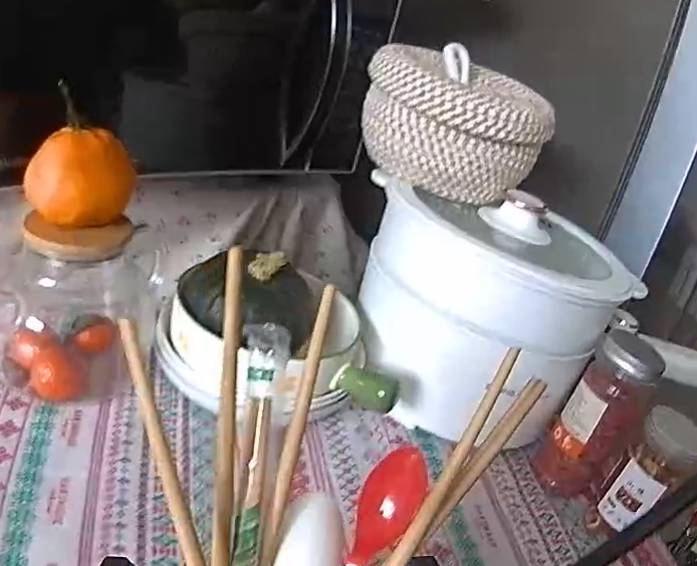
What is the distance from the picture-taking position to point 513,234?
1.692ft

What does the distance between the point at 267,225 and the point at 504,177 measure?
0.330 m

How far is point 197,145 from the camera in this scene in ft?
1.973

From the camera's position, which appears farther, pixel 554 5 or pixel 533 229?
pixel 554 5

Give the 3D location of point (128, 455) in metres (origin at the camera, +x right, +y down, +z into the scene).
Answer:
(-0.155, 0.118, 0.401)

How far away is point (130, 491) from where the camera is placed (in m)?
0.373

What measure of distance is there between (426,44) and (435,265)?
53.5 centimetres

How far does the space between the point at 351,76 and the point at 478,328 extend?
35.5 cm

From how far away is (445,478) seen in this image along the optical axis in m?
0.231

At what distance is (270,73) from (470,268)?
31.2 centimetres

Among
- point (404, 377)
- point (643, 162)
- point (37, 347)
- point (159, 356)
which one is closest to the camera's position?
point (37, 347)

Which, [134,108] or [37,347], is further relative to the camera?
[134,108]

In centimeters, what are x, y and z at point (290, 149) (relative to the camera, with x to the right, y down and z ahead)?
(-6.0, -14.9, 67.0)

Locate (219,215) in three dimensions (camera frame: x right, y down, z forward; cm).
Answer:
(-14.7, -8.1, 70.2)

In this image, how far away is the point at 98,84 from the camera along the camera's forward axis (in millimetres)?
488

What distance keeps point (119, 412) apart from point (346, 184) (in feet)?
1.634

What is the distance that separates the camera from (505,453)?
1.785ft

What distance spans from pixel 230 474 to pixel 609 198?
657mm

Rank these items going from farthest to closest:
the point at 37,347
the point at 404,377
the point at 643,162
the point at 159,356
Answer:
the point at 643,162 → the point at 404,377 → the point at 159,356 → the point at 37,347

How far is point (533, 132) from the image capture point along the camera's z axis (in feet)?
1.628

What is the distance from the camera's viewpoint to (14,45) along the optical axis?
0.414 m

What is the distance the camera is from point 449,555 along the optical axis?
41.1cm

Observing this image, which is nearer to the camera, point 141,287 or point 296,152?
point 141,287
